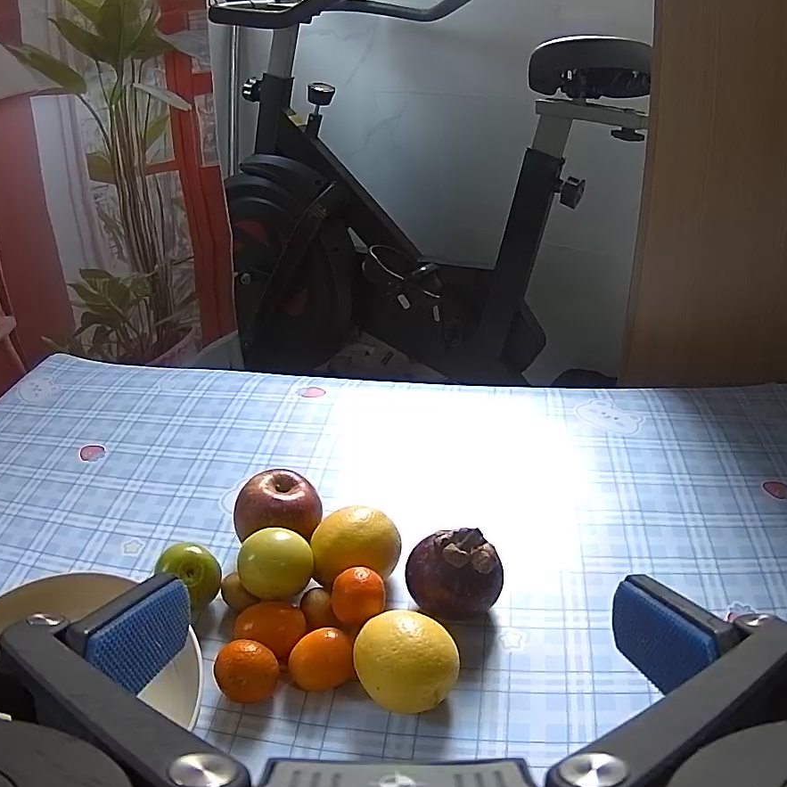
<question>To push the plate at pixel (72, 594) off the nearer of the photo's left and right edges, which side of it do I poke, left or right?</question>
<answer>Right</answer>
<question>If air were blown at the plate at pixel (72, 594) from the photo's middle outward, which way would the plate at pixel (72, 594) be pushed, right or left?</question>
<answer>Left</answer>
